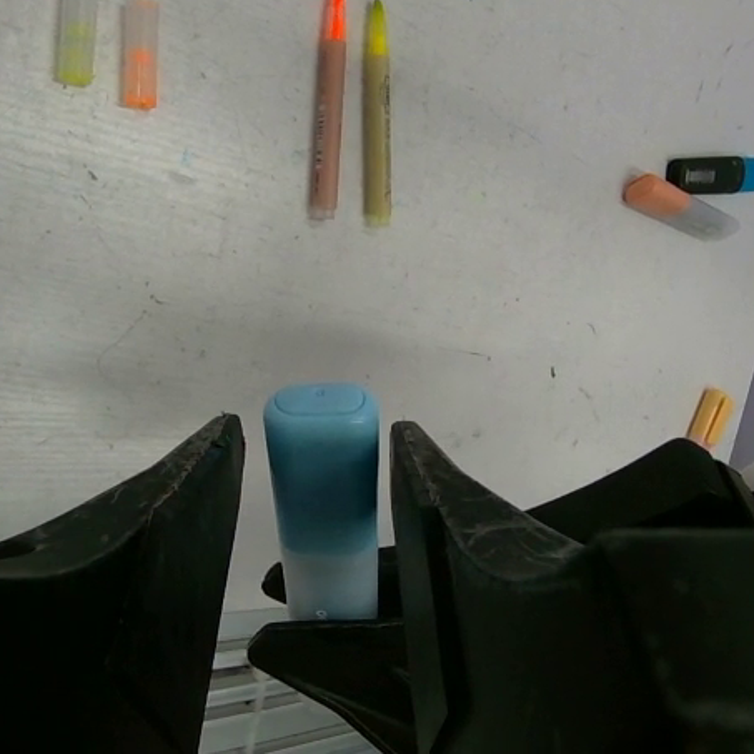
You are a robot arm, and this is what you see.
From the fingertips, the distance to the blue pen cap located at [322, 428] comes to 0.021 m.
